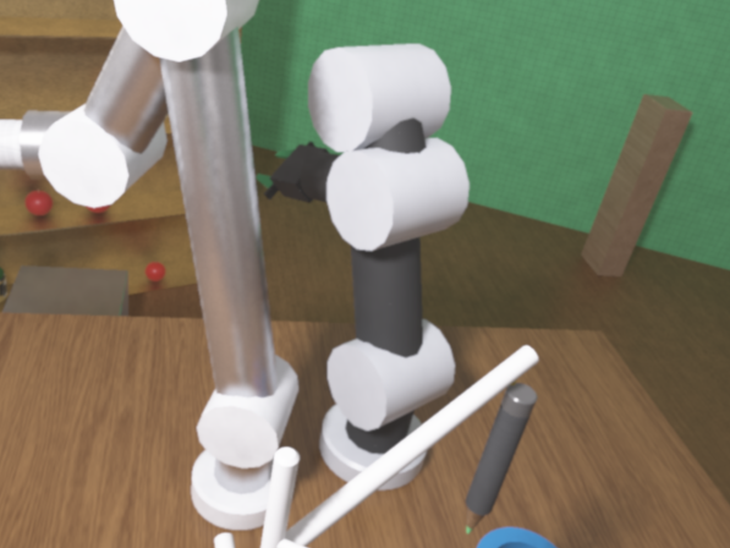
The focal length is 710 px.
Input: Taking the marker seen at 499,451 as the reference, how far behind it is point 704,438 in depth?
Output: About 184.3 cm
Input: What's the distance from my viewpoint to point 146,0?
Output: About 51.7 cm
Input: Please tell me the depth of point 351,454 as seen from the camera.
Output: About 87.8 cm
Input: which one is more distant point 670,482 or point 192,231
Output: Point 670,482
